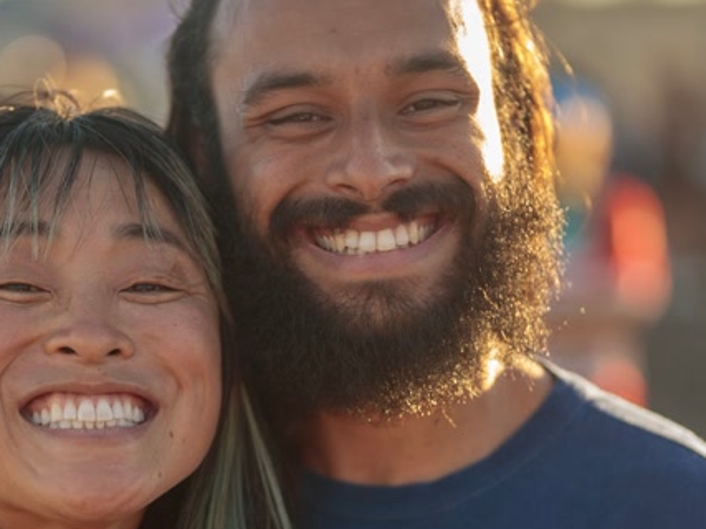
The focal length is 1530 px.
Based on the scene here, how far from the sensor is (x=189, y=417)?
2040mm

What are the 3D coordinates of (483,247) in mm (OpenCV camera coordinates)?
(187, -25, 2220)

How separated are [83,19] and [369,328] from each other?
96.9 feet

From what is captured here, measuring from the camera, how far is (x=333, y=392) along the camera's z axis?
7.11 feet

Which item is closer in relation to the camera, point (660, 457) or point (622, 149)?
point (660, 457)

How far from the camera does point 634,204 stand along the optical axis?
6048 millimetres

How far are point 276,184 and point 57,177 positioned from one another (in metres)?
0.32

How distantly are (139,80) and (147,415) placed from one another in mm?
20763

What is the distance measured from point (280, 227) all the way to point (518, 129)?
0.45 metres

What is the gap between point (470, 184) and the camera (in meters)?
2.22

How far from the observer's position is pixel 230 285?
7.25 feet

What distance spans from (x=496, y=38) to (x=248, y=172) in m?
0.46

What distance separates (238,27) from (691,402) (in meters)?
8.56

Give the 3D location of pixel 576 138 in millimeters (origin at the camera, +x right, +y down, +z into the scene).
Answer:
(740, -420, 5152)

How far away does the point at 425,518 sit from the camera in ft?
6.99

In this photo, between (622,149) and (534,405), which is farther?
(622,149)

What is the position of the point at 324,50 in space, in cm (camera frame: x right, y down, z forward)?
(-4, -30, 218)

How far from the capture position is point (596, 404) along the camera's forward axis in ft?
7.28

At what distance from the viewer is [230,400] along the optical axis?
2.24 metres

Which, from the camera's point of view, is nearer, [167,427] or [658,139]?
[167,427]

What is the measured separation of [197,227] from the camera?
2.15m
